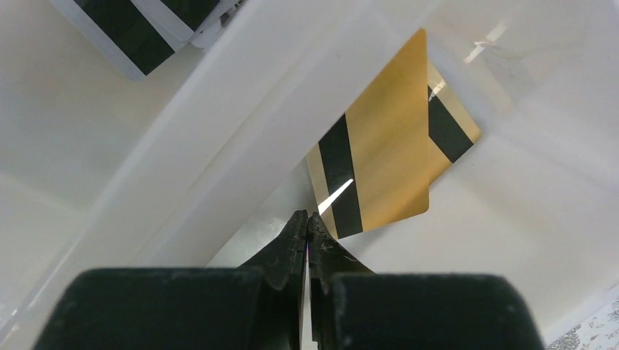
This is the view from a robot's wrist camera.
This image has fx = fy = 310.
How far does the camera sit from pixel (498, 45)?
Around 0.135 m.

Which is closer: pixel (411, 257), pixel (60, 205)?
Pixel (60, 205).

Estimate how far from the lens pixel (342, 227) is.
Around 0.153 m.

How far is pixel (47, 135) from me, looking through this camera?
Around 0.113 m.

what depth is pixel (492, 76) at
Around 0.141 m.

I'd like the distance from the camera to pixel (71, 211).
Around 0.129 m.

